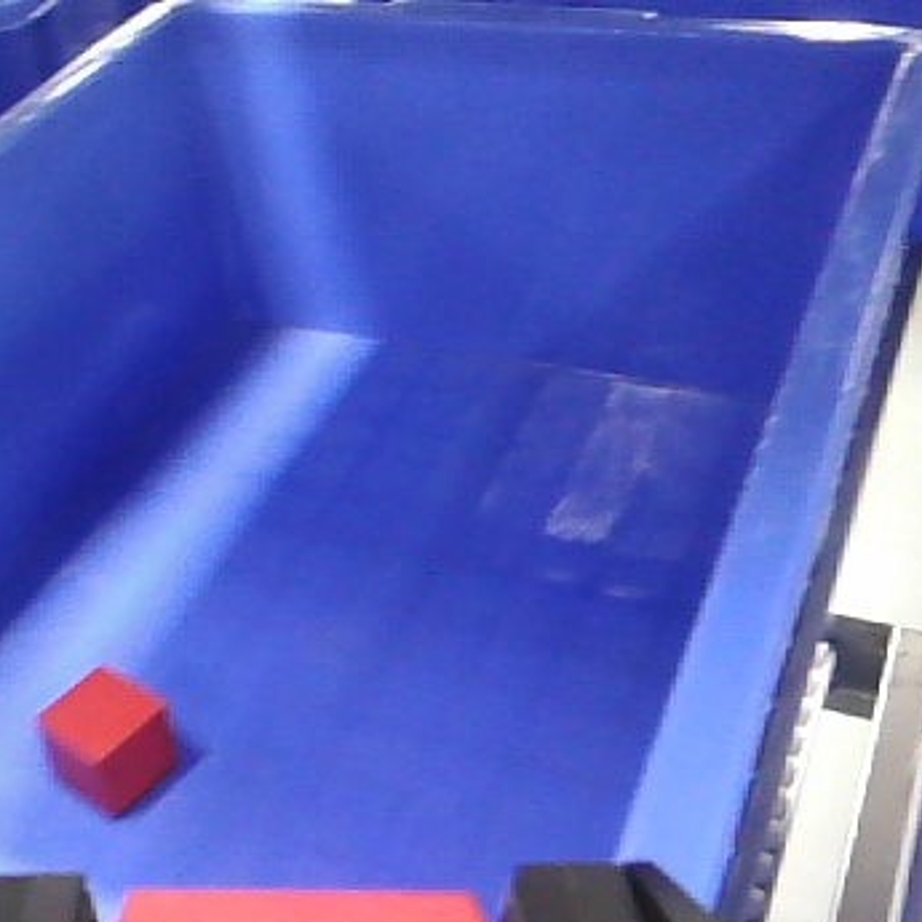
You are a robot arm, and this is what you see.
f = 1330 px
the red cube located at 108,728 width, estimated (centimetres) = 4.8
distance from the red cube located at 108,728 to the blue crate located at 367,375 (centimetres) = 28.3
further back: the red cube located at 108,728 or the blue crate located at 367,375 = blue crate
